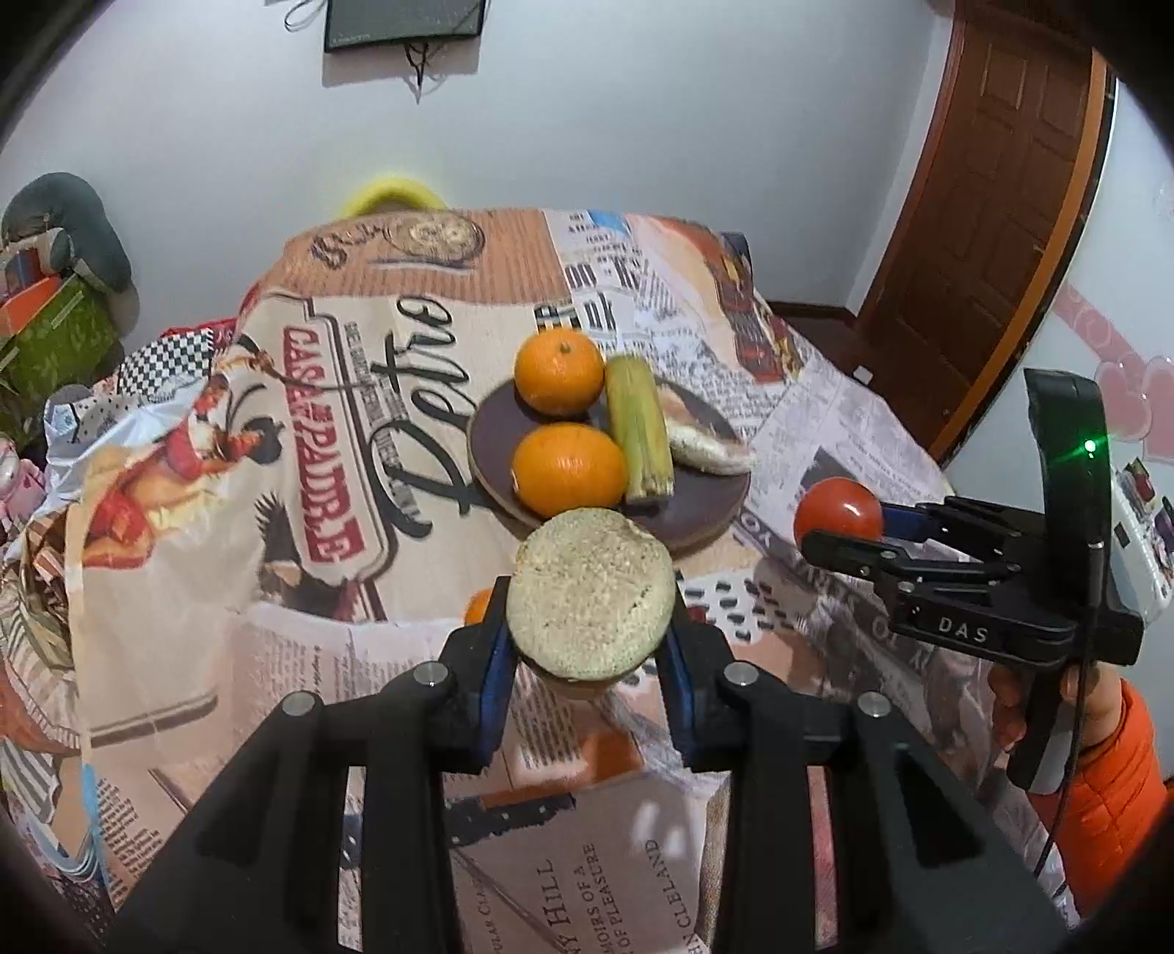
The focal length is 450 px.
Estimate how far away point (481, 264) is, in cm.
47.6
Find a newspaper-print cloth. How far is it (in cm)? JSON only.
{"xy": [307, 534], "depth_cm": 22.6}
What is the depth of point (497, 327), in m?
0.418
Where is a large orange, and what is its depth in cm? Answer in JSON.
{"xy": [564, 465], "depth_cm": 23.4}
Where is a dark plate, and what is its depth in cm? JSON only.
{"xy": [703, 505], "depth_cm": 28.1}
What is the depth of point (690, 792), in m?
0.167
